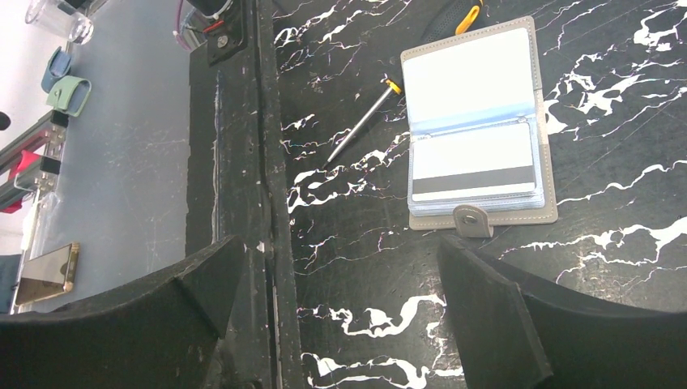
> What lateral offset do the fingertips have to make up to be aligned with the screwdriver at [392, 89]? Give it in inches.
1.9 inches to the right
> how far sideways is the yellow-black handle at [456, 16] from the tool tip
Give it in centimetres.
9.8 centimetres to the right
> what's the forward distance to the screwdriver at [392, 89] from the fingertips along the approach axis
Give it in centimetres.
19.8 centimetres
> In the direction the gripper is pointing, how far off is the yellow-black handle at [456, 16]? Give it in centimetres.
21.9 centimetres
